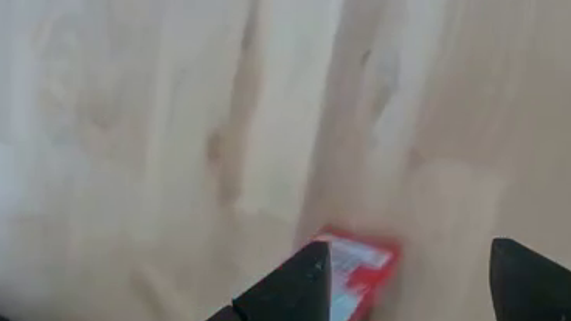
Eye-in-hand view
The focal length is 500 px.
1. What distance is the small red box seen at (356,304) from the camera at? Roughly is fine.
~20 cm
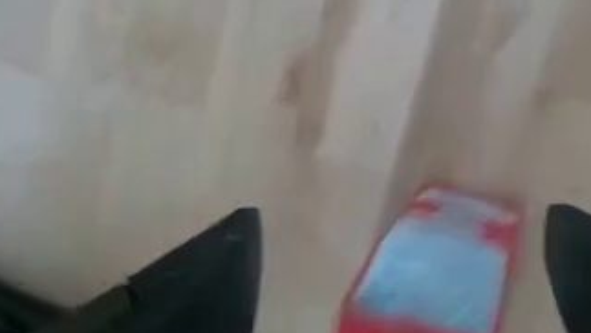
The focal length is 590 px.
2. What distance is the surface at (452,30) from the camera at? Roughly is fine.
~23 cm
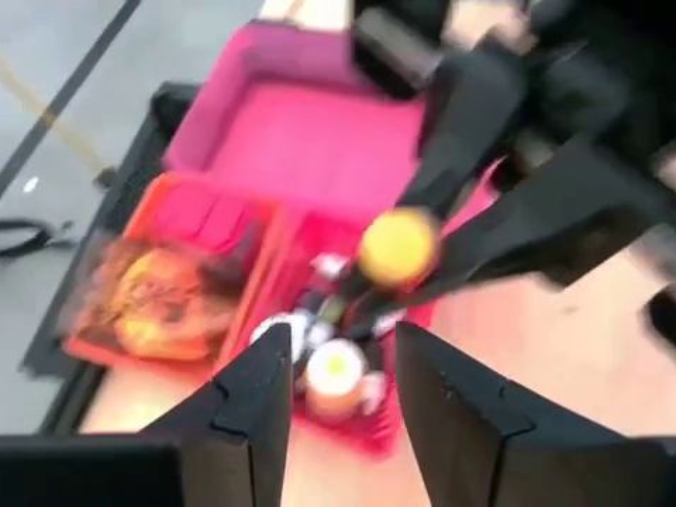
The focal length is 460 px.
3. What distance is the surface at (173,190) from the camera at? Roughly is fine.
~32 cm
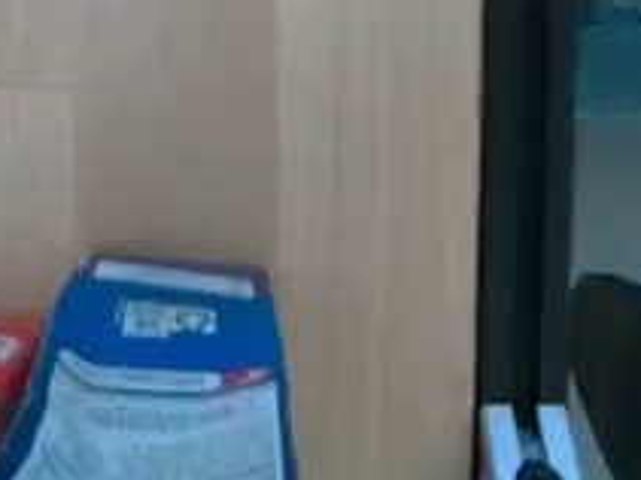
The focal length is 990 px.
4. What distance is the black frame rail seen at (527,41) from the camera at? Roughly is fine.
~22 cm
